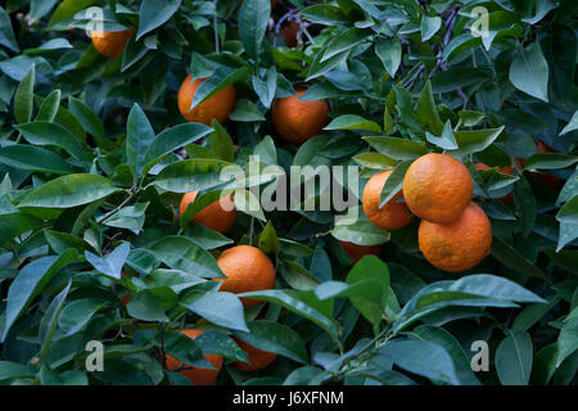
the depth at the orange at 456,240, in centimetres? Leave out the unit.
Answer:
93.8
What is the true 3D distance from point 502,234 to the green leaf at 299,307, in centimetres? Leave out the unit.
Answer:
28.9
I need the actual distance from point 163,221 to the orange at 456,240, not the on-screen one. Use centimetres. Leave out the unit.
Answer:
32.4
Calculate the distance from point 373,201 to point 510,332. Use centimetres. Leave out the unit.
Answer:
20.3
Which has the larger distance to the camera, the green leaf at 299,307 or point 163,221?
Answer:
point 163,221
